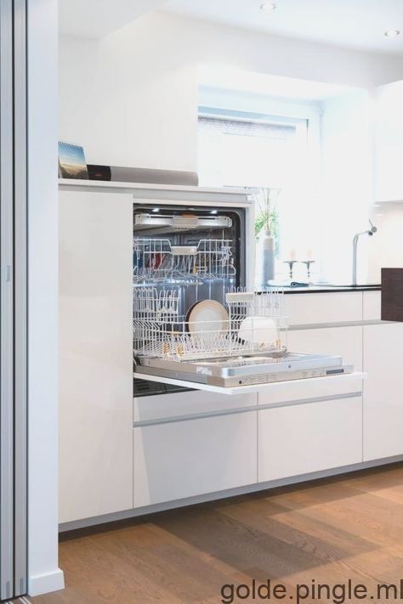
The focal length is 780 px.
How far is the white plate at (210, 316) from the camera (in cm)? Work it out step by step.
Endpoints: (186, 318), (228, 318)
True size ≈ 17.6 cm
Apparent size = 228 - 186 = 42 px
Depth = focal length * true size / apparent size = 780 * 17.6 / 42 = 326.9 cm
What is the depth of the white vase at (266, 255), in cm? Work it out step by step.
Endpoints: (266, 230), (266, 287)
True size ≈ 32.8 cm
Apparent size = 287 - 230 = 57 px
Depth = focal length * true size / apparent size = 780 * 32.8 / 57 = 448.8 cm
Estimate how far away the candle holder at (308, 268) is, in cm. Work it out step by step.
Endpoints: (312, 260), (307, 281)
True size ≈ 13.4 cm
Apparent size = sqrt((312 - 307)^2 + (281 - 260)^2) = 22 px
Depth = focal length * true size / apparent size = 780 * 13.4 / 22 = 475.1 cm
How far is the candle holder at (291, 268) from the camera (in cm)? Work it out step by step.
Endpoints: (290, 259), (290, 280)
True size ≈ 12.7 cm
Apparent size = 280 - 259 = 21 px
Depth = focal length * true size / apparent size = 780 * 12.7 / 21 = 471.7 cm
